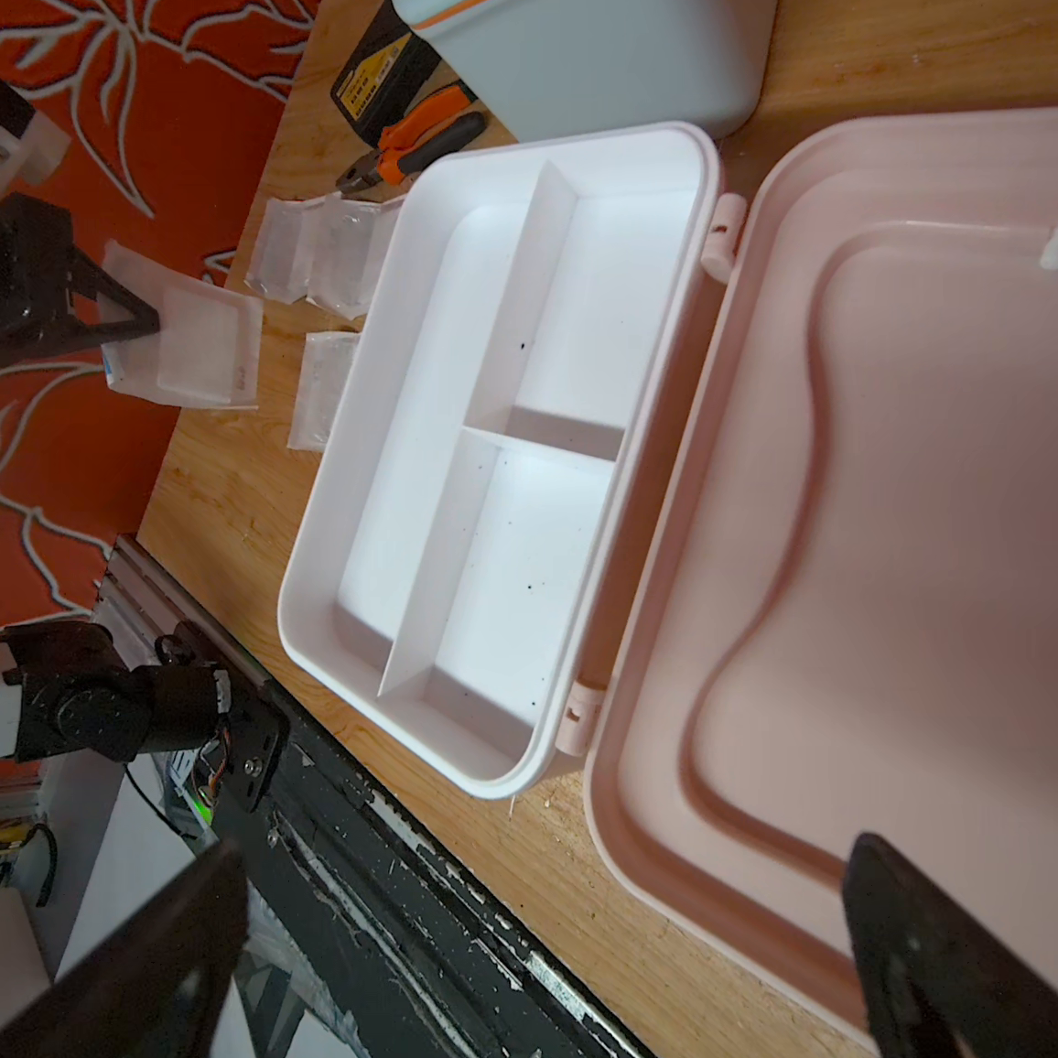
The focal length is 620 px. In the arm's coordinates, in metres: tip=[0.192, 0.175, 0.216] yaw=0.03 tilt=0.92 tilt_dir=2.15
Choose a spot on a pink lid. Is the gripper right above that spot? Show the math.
Pink lid: at (1040, 619)
Going straight down, the gripper lands at: (764, 796)
Error right in the image ≈ 0.073 m
Error up in the image ≈ 0.045 m
Image right, in the arm's axes = (cos(yaw), sin(yaw)) = (cos(0.03), sin(0.03)) = (1.000, 0.030)
Image up, in the arm's axes = (-sin(yaw), cos(yaw)) = (-0.030, 1.000)
Move = error right × image right + error up × image up = 0.073 × (1.000, 0.030) + 0.045 × (-0.030, 1.000) = (0.072, 0.047) m
Goal = tip + move = (0.192, 0.175) + (0.072, 0.047) = (0.264, 0.222) m
Length of the move = √(0.072² + 0.047²) = 0.086 m
Lined up (within 0.02 m)? 0.086 ≥ 0.02, so no
